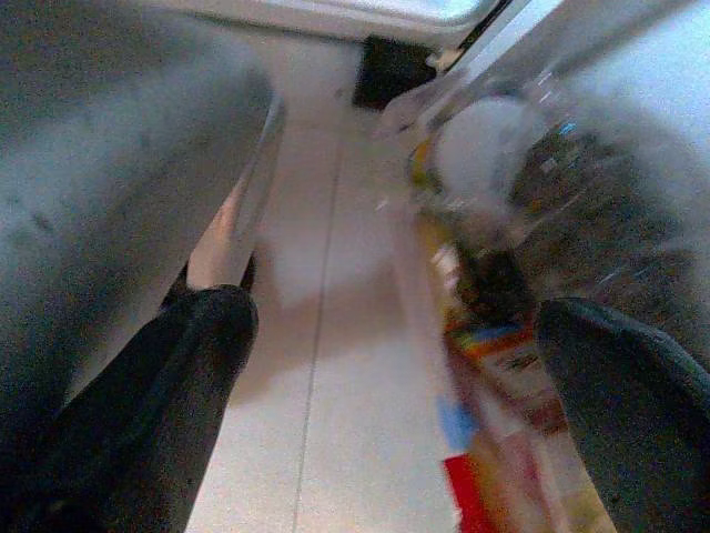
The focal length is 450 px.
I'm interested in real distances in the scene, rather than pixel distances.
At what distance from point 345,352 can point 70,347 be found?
1.612ft

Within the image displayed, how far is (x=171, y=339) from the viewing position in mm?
71

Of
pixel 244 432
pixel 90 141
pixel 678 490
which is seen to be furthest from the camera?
pixel 244 432

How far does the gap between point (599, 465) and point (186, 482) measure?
71mm

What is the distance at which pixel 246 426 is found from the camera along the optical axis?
52.0 cm

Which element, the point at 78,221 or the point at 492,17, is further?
the point at 492,17

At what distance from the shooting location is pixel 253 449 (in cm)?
52.4

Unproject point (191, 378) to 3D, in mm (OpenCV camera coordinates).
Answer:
(-26, 18, 69)

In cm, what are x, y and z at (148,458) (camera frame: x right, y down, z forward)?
(-2.7, 2.6, 5.9)

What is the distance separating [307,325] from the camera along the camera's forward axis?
55.5 centimetres

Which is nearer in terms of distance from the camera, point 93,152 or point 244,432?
point 93,152

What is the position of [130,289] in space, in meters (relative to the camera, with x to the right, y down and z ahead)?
(-0.046, 0.006, 0.091)

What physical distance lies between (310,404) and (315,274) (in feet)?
0.518

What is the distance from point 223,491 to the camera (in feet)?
1.707

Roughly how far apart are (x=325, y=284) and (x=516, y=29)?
14.30 inches

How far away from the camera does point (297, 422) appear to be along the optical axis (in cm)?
53.2

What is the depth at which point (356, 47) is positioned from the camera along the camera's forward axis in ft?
1.725

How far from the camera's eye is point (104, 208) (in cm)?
8.2

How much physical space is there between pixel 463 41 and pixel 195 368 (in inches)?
17.52

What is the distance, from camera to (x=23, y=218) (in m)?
0.069

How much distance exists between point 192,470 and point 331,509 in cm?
55.3

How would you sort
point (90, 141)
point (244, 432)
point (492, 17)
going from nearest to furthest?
1. point (90, 141)
2. point (492, 17)
3. point (244, 432)

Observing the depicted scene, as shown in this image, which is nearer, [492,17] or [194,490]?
[194,490]
